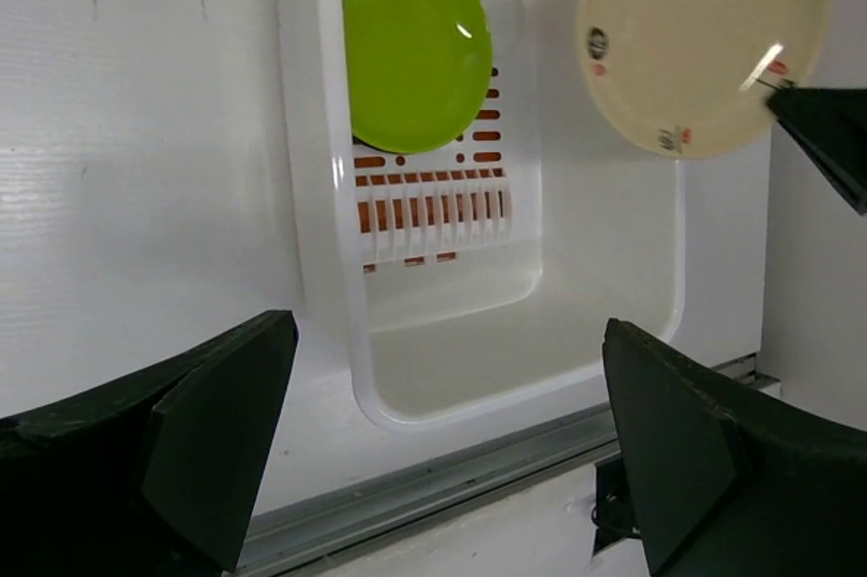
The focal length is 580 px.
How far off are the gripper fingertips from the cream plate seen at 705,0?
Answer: 11.5 inches
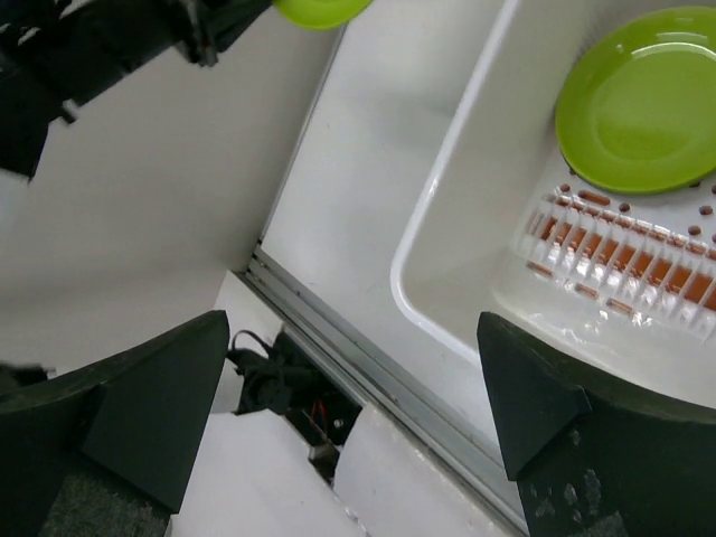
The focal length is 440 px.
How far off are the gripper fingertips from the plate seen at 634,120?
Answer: 14.0 inches
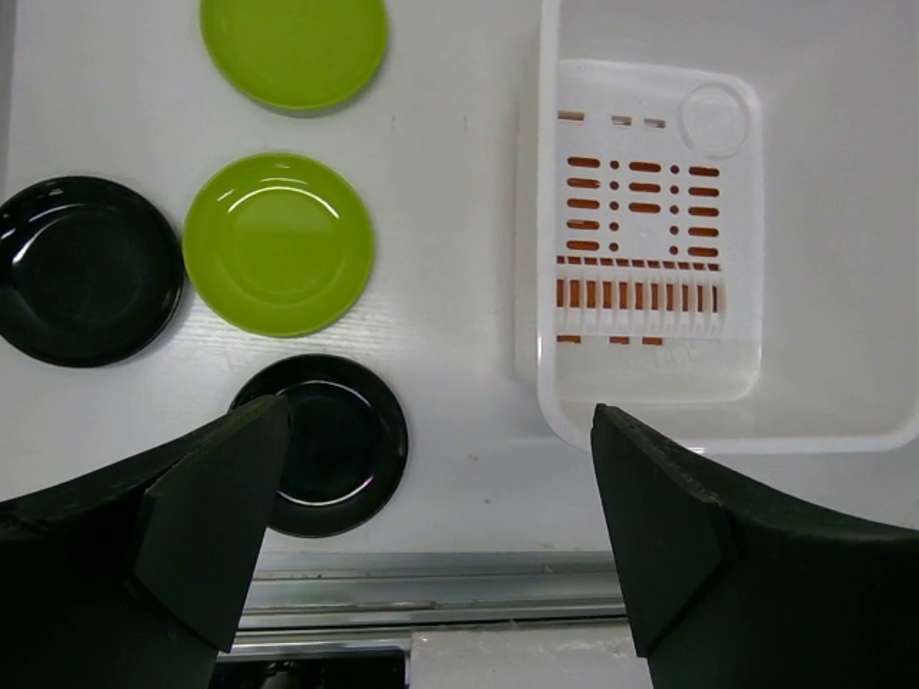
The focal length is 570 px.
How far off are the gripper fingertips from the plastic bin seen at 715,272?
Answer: 17.4 inches
